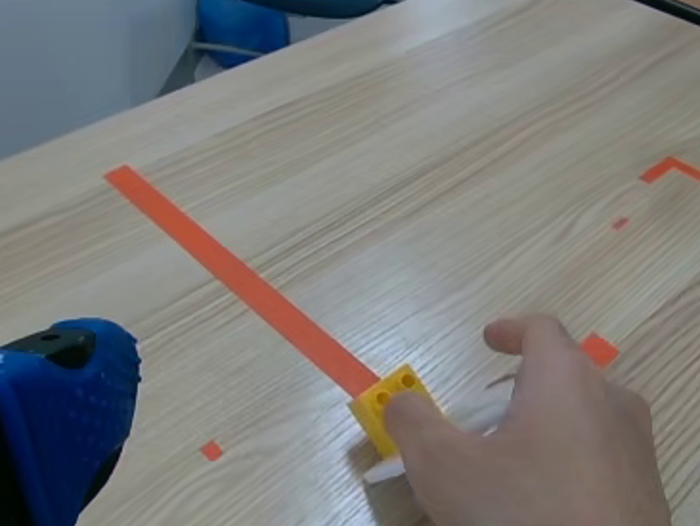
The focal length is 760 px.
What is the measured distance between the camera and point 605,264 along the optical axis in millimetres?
467

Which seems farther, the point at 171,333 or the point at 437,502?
the point at 171,333

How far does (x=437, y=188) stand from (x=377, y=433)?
0.221 m

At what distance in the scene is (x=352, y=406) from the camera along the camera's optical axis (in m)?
0.355

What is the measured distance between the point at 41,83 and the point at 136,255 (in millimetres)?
1004

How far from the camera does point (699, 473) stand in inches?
13.96

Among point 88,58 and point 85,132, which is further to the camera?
point 88,58

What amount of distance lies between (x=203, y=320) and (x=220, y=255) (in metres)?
0.055

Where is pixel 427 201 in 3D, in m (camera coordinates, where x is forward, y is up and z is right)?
(0.512, 0.041, 0.053)

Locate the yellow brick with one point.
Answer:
[373, 414]

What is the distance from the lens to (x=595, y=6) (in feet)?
2.447

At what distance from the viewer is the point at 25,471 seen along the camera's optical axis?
0.300ft

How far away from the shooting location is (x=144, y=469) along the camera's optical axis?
356mm

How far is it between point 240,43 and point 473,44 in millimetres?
1507

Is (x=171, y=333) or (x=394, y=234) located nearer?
(x=171, y=333)

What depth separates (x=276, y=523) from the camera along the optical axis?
1.099 feet

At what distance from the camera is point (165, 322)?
0.427 m

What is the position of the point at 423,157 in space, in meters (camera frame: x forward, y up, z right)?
(0.551, 0.075, 0.054)
